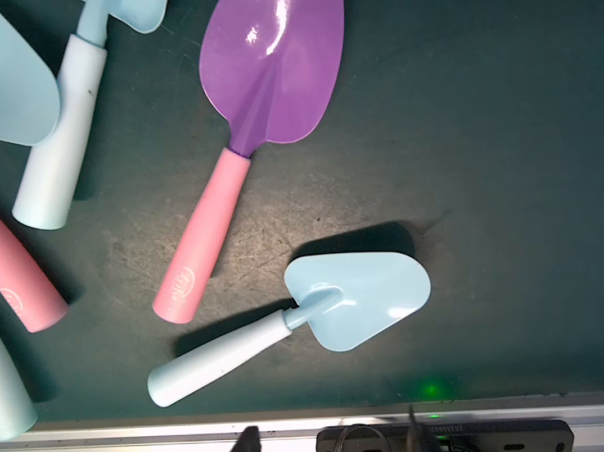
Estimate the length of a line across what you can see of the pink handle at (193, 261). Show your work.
True span ≈ 10.1 cm
Edge pixels: (168, 320), (239, 155)
Span in pixels = √((239 − 168)² + (320 − 155)²) = 180 px
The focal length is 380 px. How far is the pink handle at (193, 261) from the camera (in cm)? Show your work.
Distance from the camera = focal length × true span / span in pixels = 380 × 10.1 / 180 = 21.3 cm
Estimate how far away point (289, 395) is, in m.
0.296
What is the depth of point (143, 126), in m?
0.224
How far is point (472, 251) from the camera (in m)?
0.249
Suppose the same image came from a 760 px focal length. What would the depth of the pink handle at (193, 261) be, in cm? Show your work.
Distance from the camera = focal length × true span / span in pixels = 760 × 10.1 / 180 = 42.6 cm
